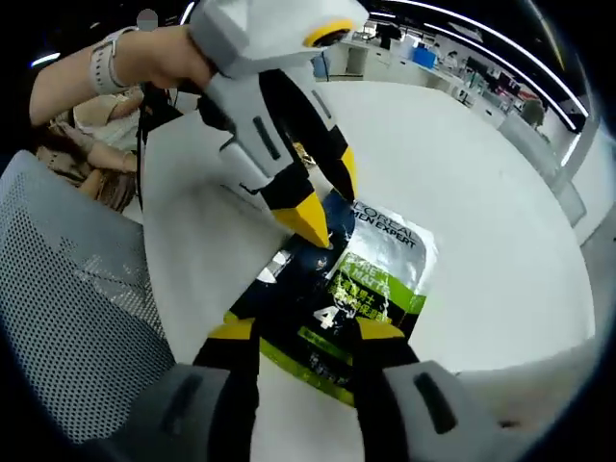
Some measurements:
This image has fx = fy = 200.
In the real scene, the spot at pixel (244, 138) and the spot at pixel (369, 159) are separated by 6.9 inches, point to point.
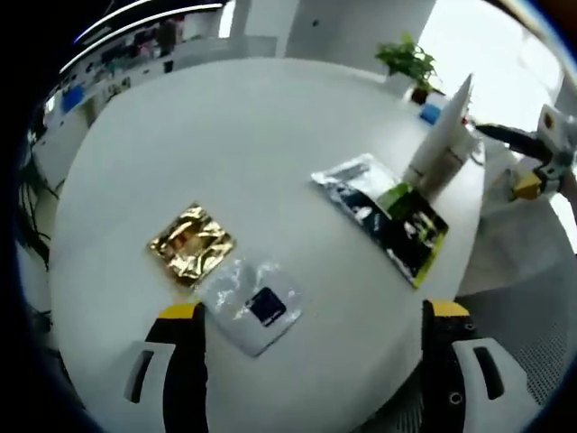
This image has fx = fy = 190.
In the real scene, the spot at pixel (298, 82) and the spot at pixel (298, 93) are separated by 4.8 inches, point to point.
